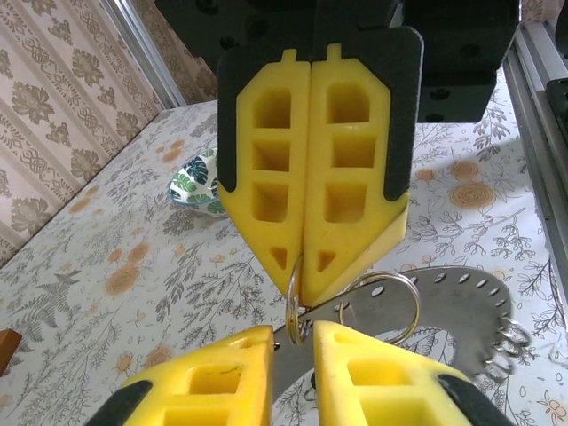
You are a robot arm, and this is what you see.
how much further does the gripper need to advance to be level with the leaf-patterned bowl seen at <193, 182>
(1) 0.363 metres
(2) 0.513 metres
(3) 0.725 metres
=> (1)
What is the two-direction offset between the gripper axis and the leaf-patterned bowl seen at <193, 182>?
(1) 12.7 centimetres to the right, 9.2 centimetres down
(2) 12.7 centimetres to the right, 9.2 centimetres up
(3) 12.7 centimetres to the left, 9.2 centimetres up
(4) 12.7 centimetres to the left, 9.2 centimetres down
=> (4)
